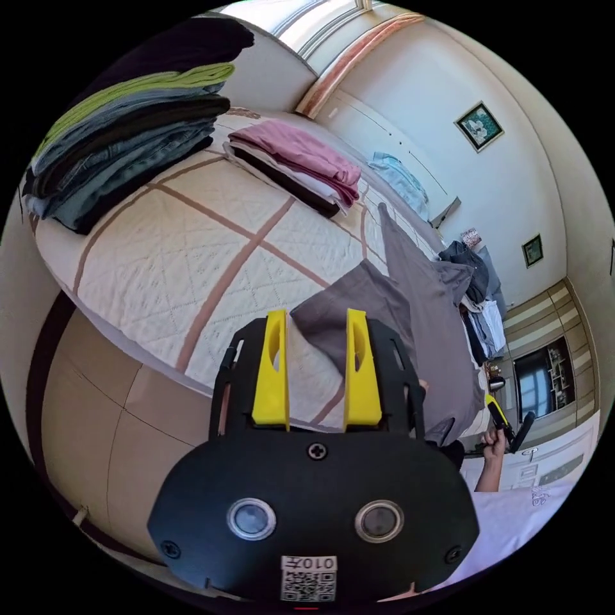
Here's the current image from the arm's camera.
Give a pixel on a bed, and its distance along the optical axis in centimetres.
(269,262), 22.2cm
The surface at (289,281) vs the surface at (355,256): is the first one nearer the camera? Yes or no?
Yes.
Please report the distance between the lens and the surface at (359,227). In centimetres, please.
Approx. 42.5cm.
